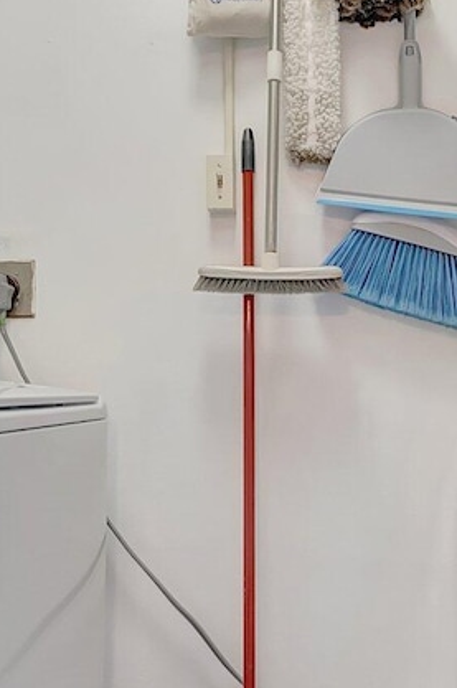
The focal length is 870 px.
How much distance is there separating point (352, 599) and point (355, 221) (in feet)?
2.07

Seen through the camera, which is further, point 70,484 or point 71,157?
point 71,157

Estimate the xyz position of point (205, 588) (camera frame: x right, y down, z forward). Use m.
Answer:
(-0.04, 0.41, 1.45)

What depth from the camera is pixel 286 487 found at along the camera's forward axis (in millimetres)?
1441

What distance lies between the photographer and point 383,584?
1421 mm

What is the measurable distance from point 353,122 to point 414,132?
0.36 feet

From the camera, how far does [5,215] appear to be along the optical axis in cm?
152

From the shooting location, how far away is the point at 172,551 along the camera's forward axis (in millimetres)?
1460

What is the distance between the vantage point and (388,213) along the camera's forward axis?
1.41 m

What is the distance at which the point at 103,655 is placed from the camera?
55.5 inches

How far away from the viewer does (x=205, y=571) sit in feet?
4.76

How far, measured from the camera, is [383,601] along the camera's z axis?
1419 millimetres

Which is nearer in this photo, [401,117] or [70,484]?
[70,484]

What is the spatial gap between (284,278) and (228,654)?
0.64 m

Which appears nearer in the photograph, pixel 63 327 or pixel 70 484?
pixel 70 484

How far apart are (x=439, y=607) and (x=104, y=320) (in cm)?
74

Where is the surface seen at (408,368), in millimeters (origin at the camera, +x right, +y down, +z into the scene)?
(303, 43, 1432)

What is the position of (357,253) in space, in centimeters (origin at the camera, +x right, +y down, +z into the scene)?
(21, -15, 142)

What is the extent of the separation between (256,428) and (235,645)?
0.37 meters

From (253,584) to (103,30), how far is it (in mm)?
957

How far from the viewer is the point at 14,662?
964 millimetres
